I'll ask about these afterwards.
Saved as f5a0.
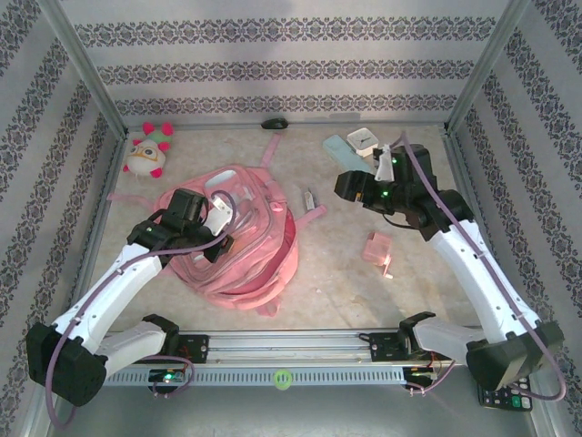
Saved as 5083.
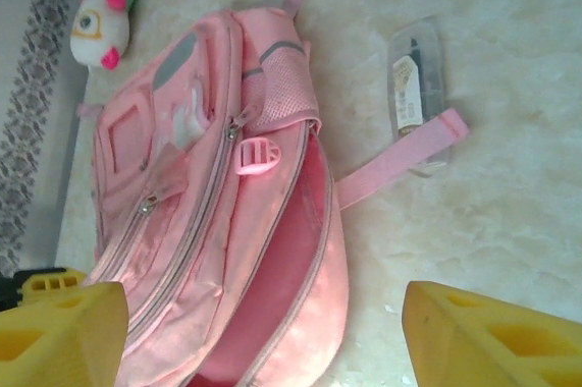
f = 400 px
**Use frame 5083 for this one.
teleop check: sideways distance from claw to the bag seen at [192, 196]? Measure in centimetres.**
Roughly 6cm left.

